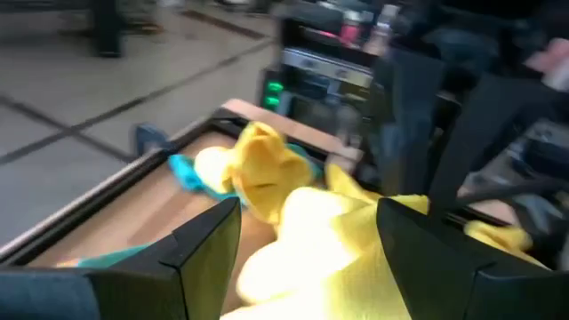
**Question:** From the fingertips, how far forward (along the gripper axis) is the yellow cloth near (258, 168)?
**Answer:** Approx. 37.0 cm

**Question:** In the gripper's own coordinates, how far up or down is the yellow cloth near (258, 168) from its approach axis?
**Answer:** 12.5 cm down

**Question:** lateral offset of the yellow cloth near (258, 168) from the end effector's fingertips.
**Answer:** 6.1 cm to the left

